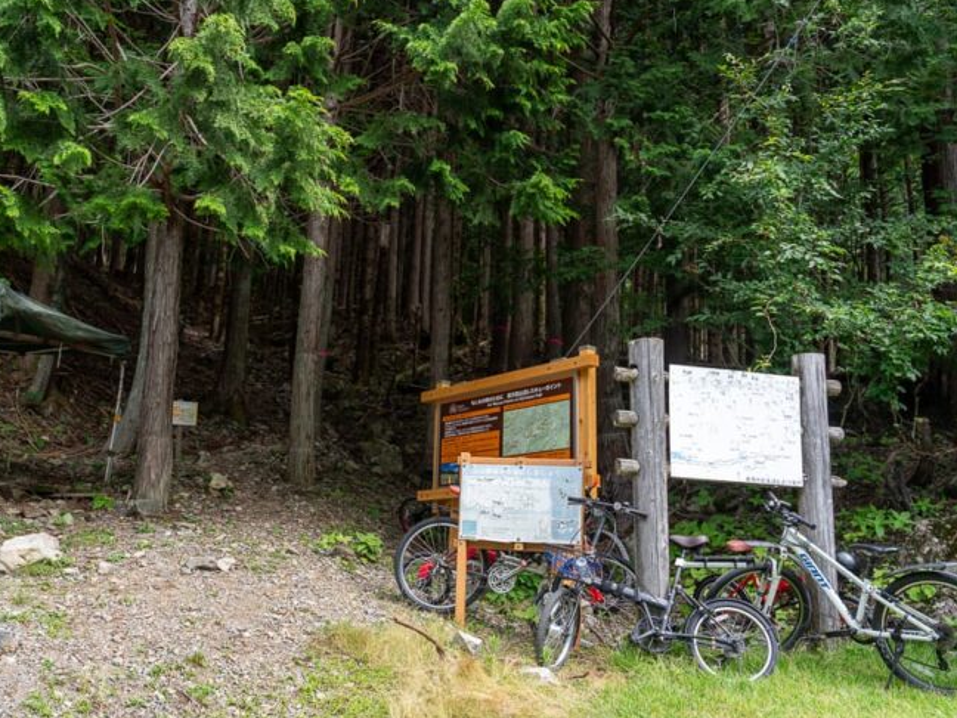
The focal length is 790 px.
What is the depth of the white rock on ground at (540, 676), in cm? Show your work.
Edge pixels: (523, 667), (558, 684)
Actual size: about 24.5 cm
Size in pixels = sqrt((558 - 523)^2 + (684 - 667)^2) = 39 px
Distance = focal length * actual size / size in pixels = 790 * 24.5 / 39 = 496.3 cm
